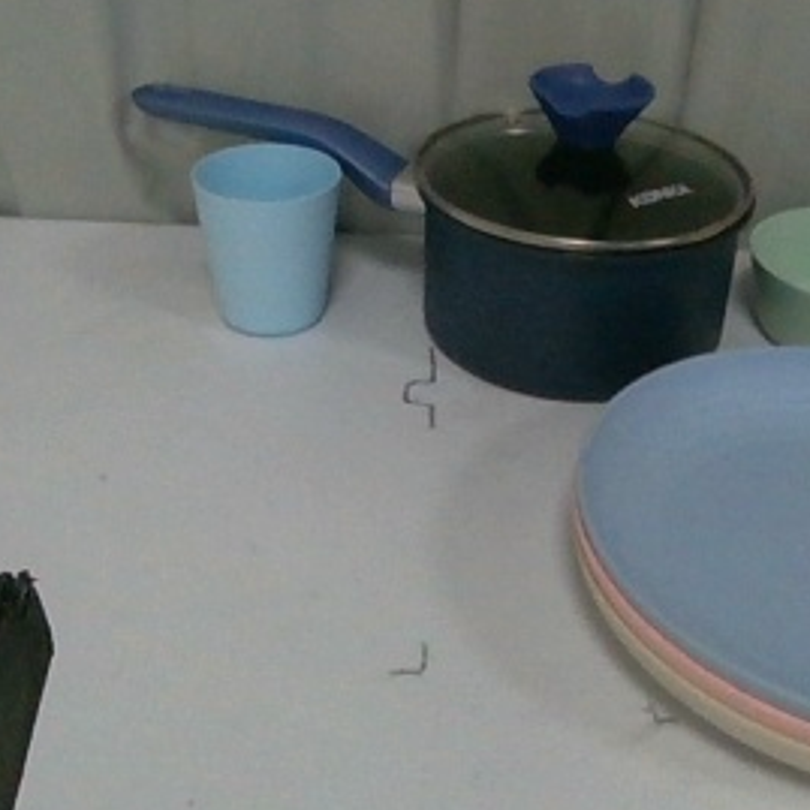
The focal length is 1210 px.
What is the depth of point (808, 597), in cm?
45.5
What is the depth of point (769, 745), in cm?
38.3
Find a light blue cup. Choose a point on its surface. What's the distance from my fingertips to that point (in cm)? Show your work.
Where the fingertips would meet: pixel (504, 587), depth ≈ 10.2 cm
Light blue cup: pixel (236, 197), depth ≈ 64.2 cm
Forward = object depth − fingertip depth = 64.2 − 10.2 = 54.0 cm
Right of the fingertips ≈ -9.6 cm
Down from the fingertips ≈ -9.4 cm
Distance = √(forward² + right² + down²) = √(54.0² + (-9.6)² + (-9.4)²) = 55.6 cm
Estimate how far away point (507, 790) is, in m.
0.389
